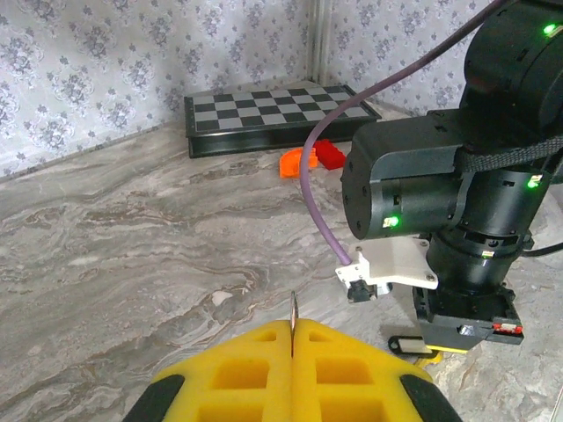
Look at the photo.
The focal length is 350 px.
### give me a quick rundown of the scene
A yellow gripper points in from the bottom edge over a marbled surface, with a black robot arm showing green lights on the right. A checkered board sits at the back near floral wallpaper, with an orange item and a red item in front of it. A purple cable loops down to a white bracket near the arm's end.

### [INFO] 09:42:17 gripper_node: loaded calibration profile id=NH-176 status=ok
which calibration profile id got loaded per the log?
The log shows calibration profile NH-176 was loaded.

### In terms of distance to the camera, which is greater: the surface at (523, 243) or the surface at (456, 364)?
surface at (456, 364)

### Give me the range from the camera to the surface at (48, 221). Report lengths in centimetres. Number only.
46.4

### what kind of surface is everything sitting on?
A grey-brown marbled surface

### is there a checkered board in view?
Yes, there's a black and grey checkered board at the back.

### For this image, determine the depth of the point at (405, 343). Report lengths in centimetres. Number only.
33.2

